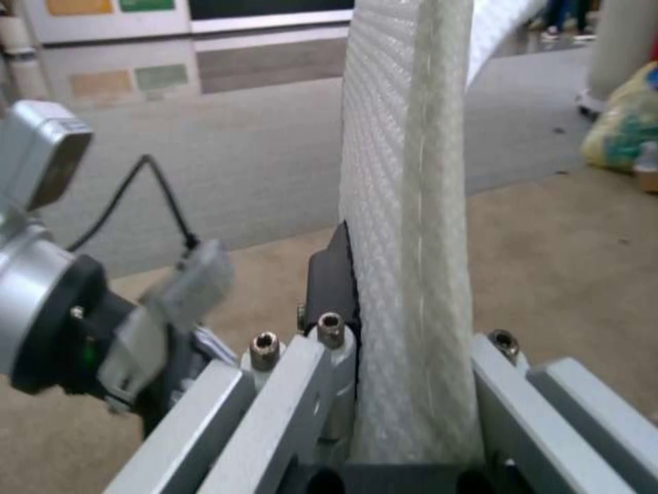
The camera sees the spot at column 652, row 407 at a depth of 60.8 cm.
In this photo, of the spot at column 106, row 460 and the spot at column 602, row 214, the more distant one is the spot at column 602, row 214.
The distance separating the spot at column 618, row 239 and the spot at column 652, row 407 is roughly 54.9 cm.
Between the spot at column 312, row 101 and the spot at column 628, row 230, the one that lies farther from the camera is the spot at column 312, row 101.
The distance from the camera to the spot at column 618, row 239 comes out to 100.5 cm.
The camera is separated from the spot at column 101, row 447 by 60.9 cm.
The distance of the spot at column 312, row 101 from the spot at column 602, row 214 is about 183.0 cm.
